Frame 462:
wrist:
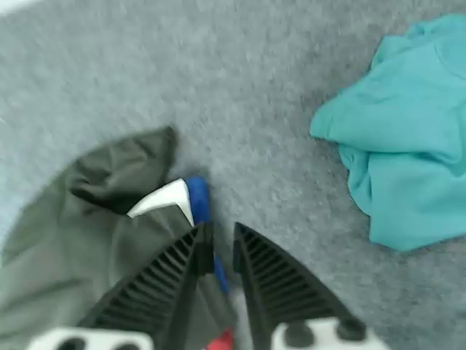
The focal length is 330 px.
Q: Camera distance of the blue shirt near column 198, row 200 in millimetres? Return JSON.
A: {"value_mm": 285}
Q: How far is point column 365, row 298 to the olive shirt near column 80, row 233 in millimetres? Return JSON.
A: {"value_mm": 234}
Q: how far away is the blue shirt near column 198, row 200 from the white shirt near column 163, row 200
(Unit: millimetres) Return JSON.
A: {"value_mm": 30}
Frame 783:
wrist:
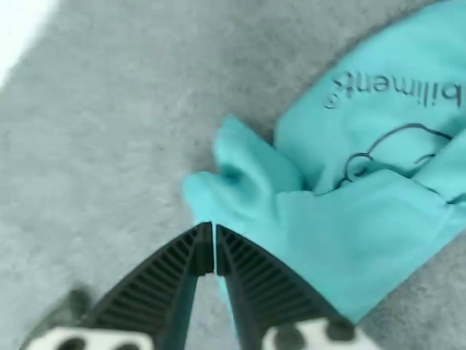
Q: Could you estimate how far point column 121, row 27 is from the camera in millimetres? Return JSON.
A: {"value_mm": 306}
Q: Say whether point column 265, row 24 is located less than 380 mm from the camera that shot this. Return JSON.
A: {"value": true}
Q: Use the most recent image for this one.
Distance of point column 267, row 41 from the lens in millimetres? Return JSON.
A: {"value_mm": 276}
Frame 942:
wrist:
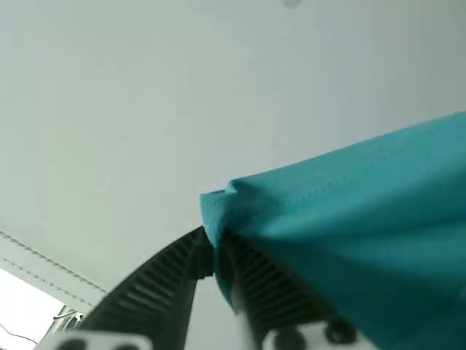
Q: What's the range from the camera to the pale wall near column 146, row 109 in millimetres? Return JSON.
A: {"value_mm": 442}
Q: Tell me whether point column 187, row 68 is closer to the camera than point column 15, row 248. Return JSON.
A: {"value": true}
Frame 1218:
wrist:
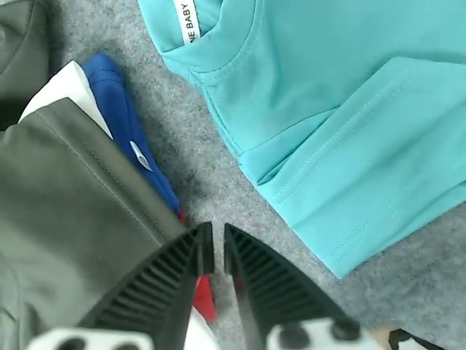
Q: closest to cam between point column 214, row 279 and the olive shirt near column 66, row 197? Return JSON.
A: {"value": "olive shirt near column 66, row 197"}
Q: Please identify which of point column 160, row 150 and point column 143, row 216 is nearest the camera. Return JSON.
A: {"value": "point column 143, row 216"}
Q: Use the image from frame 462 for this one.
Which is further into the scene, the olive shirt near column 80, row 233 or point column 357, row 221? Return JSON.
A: {"value": "point column 357, row 221"}
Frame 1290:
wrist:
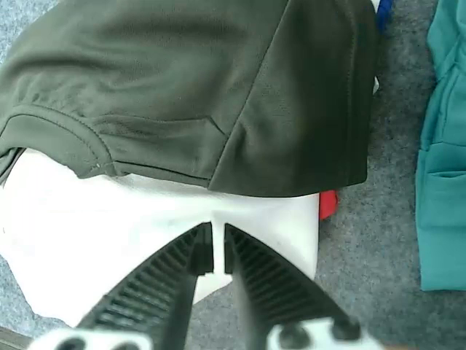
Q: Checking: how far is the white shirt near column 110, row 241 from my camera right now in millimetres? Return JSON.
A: {"value_mm": 171}
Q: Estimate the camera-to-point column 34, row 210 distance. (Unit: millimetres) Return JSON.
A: {"value_mm": 189}
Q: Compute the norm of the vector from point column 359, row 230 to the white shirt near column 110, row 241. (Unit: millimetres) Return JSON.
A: {"value_mm": 173}
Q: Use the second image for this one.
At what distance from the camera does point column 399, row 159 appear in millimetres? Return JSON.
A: {"value_mm": 237}
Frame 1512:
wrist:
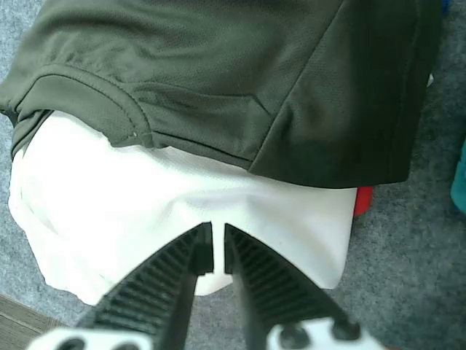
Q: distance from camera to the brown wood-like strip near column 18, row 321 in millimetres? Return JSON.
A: {"value_mm": 1115}
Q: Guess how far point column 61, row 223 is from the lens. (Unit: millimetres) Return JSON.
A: {"value_mm": 182}
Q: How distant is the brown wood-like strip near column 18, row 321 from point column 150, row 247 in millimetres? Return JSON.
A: {"value_mm": 1259}
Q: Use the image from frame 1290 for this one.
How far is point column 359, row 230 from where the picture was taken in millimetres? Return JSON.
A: {"value_mm": 243}
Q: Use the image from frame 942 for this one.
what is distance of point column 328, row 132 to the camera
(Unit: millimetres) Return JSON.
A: {"value_mm": 447}
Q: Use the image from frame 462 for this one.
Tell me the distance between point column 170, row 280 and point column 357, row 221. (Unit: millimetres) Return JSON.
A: {"value_mm": 227}
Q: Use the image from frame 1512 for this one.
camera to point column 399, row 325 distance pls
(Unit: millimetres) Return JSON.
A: {"value_mm": 237}
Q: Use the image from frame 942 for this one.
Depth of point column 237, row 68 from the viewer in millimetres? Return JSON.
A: {"value_mm": 417}
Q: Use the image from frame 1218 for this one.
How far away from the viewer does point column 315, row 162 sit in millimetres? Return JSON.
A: {"value_mm": 209}
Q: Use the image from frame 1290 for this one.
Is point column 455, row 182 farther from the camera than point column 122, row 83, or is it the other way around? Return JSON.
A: {"value": "point column 455, row 182"}
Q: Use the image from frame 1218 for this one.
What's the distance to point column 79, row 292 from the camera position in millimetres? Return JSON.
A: {"value_mm": 160}
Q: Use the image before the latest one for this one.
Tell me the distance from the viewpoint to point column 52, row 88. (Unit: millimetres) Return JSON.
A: {"value_mm": 189}
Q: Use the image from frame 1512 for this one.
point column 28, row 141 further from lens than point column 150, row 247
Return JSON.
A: {"value": true}
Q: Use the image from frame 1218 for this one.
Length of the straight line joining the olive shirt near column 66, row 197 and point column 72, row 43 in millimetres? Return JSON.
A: {"value_mm": 112}
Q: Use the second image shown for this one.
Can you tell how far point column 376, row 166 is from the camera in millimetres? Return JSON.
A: {"value_mm": 241}
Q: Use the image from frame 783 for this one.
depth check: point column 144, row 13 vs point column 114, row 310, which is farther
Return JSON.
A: {"value": "point column 144, row 13"}
